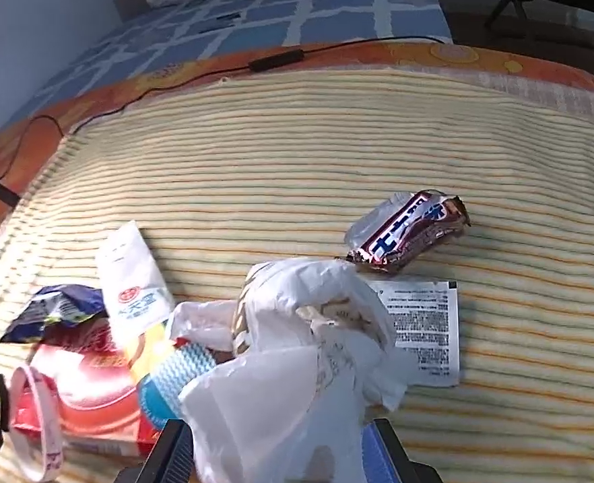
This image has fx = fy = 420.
**which of pixel column 458, row 116 and pixel column 258, row 335 does the camera see from farther away**
pixel column 458, row 116

**which one is more distant pixel column 522, row 231 or pixel column 590, row 318**
pixel column 522, row 231

**Give an estimate of the distance between pixel column 258, row 335 and pixel column 461, row 11. [centimetres] Roughly is fine. Number only.**
177

